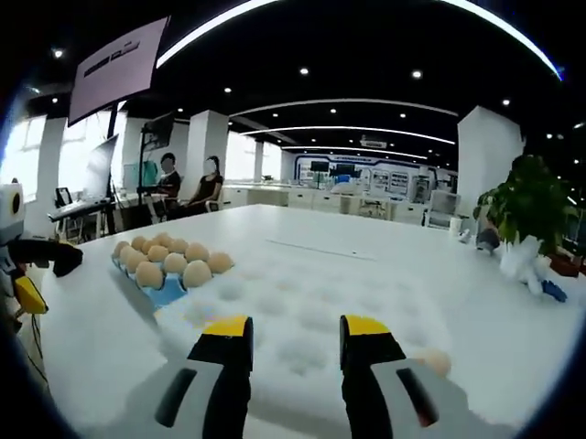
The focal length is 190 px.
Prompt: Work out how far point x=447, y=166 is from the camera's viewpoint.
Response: 487.9 cm from the camera.

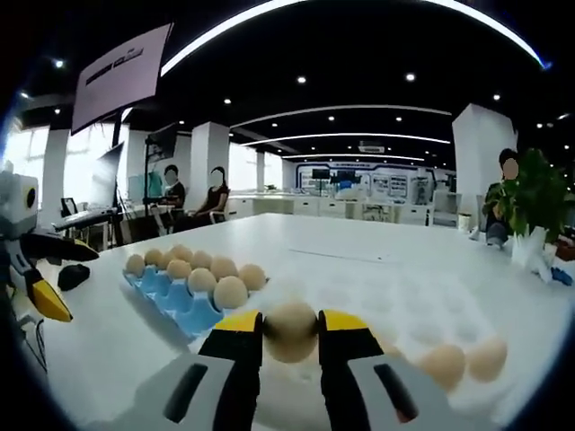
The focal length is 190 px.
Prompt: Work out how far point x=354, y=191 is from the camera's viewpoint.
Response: 292.2 cm from the camera.

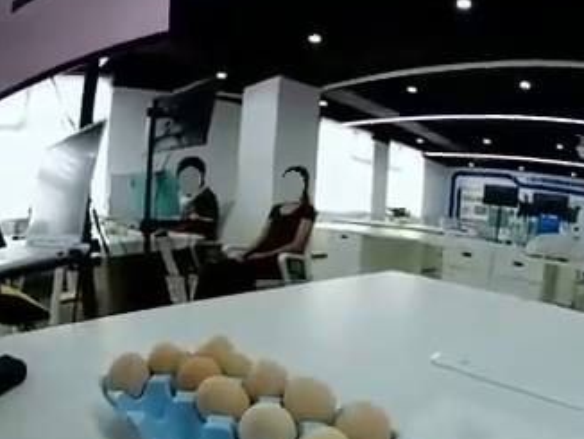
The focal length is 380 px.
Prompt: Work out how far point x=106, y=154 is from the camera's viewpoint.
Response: 441.6 cm from the camera.

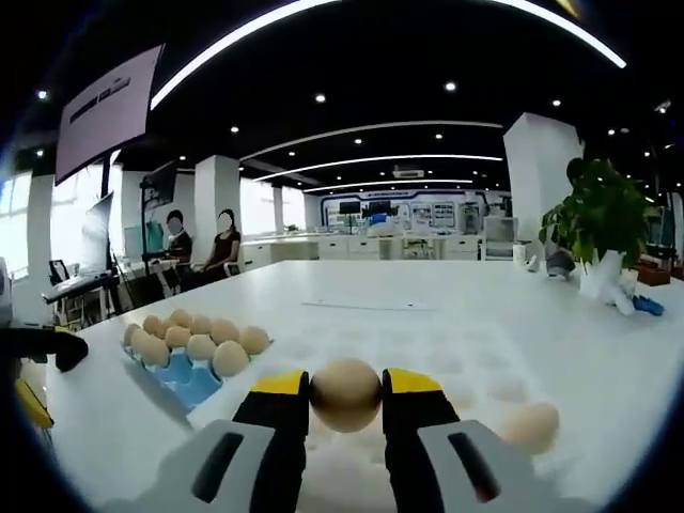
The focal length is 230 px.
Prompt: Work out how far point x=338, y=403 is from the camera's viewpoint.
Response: 8.9 cm from the camera.

